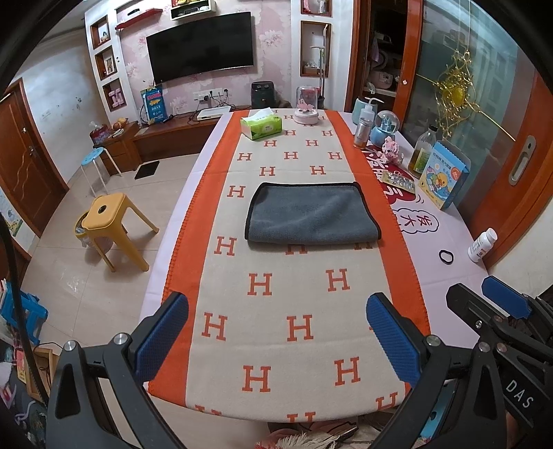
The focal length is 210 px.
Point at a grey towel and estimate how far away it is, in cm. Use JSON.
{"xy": [311, 213], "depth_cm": 47.9}
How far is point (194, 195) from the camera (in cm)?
55.4
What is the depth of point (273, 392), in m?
0.273
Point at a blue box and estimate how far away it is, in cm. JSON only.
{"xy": [444, 177], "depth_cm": 46.4}
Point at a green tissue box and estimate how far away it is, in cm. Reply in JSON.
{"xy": [261, 126], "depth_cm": 70.7}
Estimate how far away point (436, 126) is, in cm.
60.7
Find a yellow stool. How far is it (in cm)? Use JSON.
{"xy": [110, 221], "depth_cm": 93.0}
